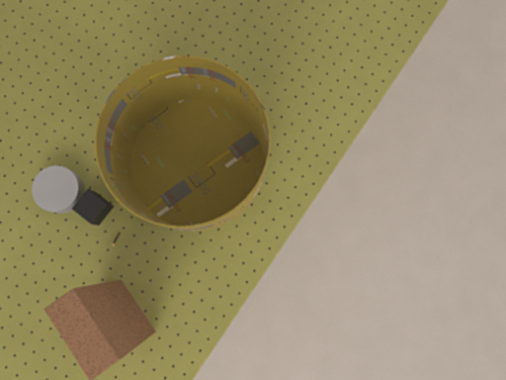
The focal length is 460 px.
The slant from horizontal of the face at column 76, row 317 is 0 deg.
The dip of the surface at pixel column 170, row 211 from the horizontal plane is 0 deg.
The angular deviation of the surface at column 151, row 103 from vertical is 3 deg.
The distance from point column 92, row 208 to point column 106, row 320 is 16.4 cm.
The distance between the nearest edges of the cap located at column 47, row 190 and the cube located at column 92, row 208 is 0.7 cm.
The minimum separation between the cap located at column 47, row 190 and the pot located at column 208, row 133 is 6.0 cm.
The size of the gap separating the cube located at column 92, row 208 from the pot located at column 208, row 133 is 3.0 cm.
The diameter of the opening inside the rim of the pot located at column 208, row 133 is 18.0 cm.
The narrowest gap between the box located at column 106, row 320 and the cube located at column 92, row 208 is 7.4 cm.
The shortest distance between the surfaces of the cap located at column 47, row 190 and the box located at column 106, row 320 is 11.0 cm.
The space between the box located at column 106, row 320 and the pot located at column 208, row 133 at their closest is 8.5 cm.
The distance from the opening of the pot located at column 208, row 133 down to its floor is 12.2 cm.
